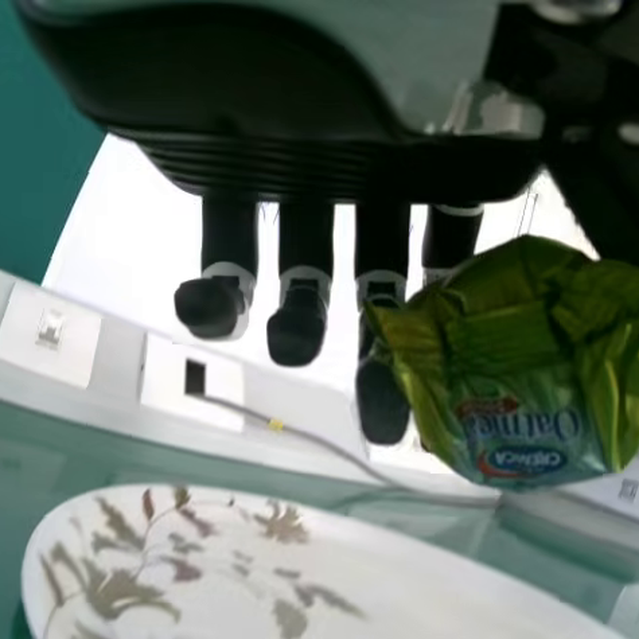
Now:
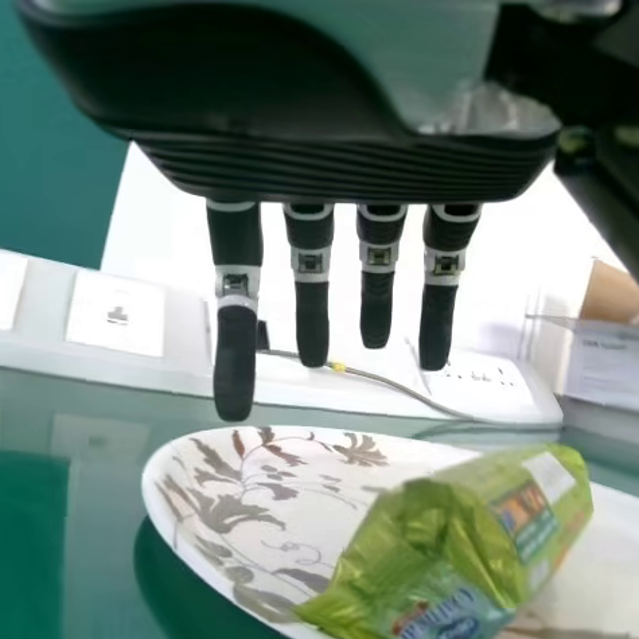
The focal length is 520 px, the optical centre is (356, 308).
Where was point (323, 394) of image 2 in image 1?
[256, 449]
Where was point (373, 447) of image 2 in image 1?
[295, 520]
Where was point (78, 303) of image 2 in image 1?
[11, 318]
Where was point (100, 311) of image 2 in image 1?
[31, 330]
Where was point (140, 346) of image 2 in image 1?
[67, 373]
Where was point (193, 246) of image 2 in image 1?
[141, 274]
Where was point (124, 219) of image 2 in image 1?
[74, 236]
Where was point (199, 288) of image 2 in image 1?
[141, 319]
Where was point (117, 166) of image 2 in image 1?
[76, 178]
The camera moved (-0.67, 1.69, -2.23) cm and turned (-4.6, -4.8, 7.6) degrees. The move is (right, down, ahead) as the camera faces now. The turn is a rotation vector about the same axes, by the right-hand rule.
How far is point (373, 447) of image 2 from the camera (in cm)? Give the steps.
Same point in image 1: (295, 520)
Lens distortion: too large to triangulate
Depth: about 34.4 cm
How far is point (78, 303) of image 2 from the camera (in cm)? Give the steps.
Same point in image 1: (11, 318)
Lens distortion: too large to triangulate
Depth: about 39.8 cm
